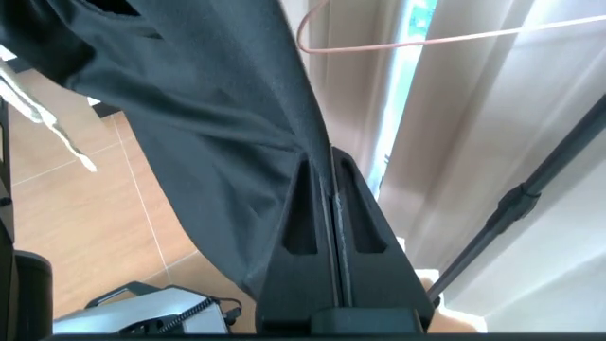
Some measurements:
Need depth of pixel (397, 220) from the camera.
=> It's roughly 113.4 centimeters from the lens.
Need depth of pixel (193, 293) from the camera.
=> It's roughly 89.7 centimeters from the lens.
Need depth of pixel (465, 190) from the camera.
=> It's roughly 77.0 centimeters from the lens.
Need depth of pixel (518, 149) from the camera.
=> It's roughly 63.8 centimeters from the lens.
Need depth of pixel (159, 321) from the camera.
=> It's roughly 85.8 centimeters from the lens.
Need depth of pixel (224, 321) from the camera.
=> It's roughly 85.2 centimeters from the lens.
